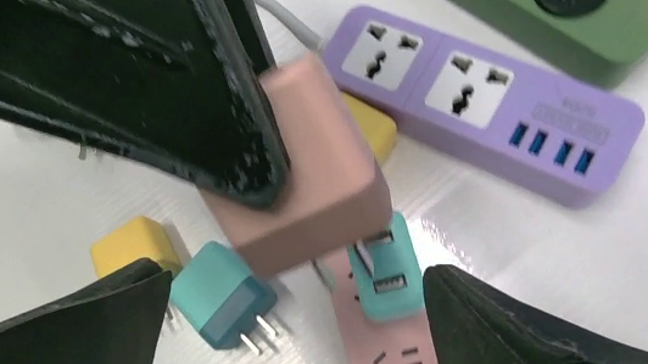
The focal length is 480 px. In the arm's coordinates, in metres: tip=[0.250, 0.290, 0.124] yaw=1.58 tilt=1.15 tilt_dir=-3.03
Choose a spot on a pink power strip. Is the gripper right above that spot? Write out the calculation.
Pink power strip: at (394, 362)
Spot straight below the gripper: (294, 271)
Error right in the image ≈ 0.024 m
Error up in the image ≈ -0.030 m
Image right, in the arm's axes = (cos(yaw), sin(yaw)) = (cos(1.58), sin(1.58)) = (-0.009, 1.000)
Image up, in the arm's axes = (-sin(yaw), cos(yaw)) = (-1.000, -0.009)
Move = error right · image right + error up · image up = 0.024 · (-0.009, 1.000) + (-0.030) · (-1.000, -0.009) = (0.030, 0.024) m
Goal = tip + move = (0.250, 0.290) + (0.030, 0.024) = (0.280, 0.314) m
Distance to move = √(0.030² + 0.024²) = 0.038 m
Lined up (within 0.02 m)? 0.038 ≥ 0.02, so no
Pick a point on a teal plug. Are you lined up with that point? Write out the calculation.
Teal plug: at (217, 294)
Spot straight below the gripper: (294, 271)
Error right in the image ≈ -0.065 m
Error up in the image ≈ 0.003 m
Image right, in the arm's axes = (cos(yaw), sin(yaw)) = (cos(1.58), sin(1.58)) = (-0.009, 1.000)
Image up, in the arm's axes = (-sin(yaw), cos(yaw)) = (-1.000, -0.009)
Move = error right · image right + error up · image up = -0.065 · (-0.009, 1.000) + 0.003 · (-1.000, -0.009) = (-0.002, -0.065) m
Goal = tip + move = (0.250, 0.290) + (-0.002, -0.065) = (0.248, 0.225) m
Distance to move = √((-0.002)² + (-0.065)²) = 0.065 m
Lined up (within 0.02 m)? 0.065 ≥ 0.02, so no
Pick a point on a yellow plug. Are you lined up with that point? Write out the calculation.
Yellow plug: at (141, 239)
Spot straight below the gripper: (294, 271)
Error right in the image ≈ -0.112 m
Error up in the image ≈ 0.034 m
Image right, in the arm's axes = (cos(yaw), sin(yaw)) = (cos(1.58), sin(1.58)) = (-0.009, 1.000)
Image up, in the arm's axes = (-sin(yaw), cos(yaw)) = (-1.000, -0.009)
Move = error right · image right + error up · image up = -0.112 · (-0.009, 1.000) + 0.034 · (-1.000, -0.009) = (-0.033, -0.112) m
Goal = tip + move = (0.250, 0.290) + (-0.033, -0.112) = (0.217, 0.178) m
Distance to move = √((-0.033)² + (-0.112)²) = 0.117 m
Lined up (within 0.02 m)? 0.117 ≥ 0.02, so no
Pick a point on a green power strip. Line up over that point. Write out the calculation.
Green power strip: at (588, 15)
Spot straight below the gripper: (294, 271)
Error right in the image ≈ 0.128 m
Error up in the image ≈ 0.135 m
Image right, in the arm's axes = (cos(yaw), sin(yaw)) = (cos(1.58), sin(1.58)) = (-0.009, 1.000)
Image up, in the arm's axes = (-sin(yaw), cos(yaw)) = (-1.000, -0.009)
Move = error right · image right + error up · image up = 0.128 · (-0.009, 1.000) + 0.135 · (-1.000, -0.009) = (-0.136, 0.127) m
Goal = tip + move = (0.250, 0.290) + (-0.136, 0.127) = (0.114, 0.417) m
Distance to move = √((-0.136)² + 0.127²) = 0.186 m
Lined up before moving (within 0.02 m)? 0.186 ≥ 0.02, so no
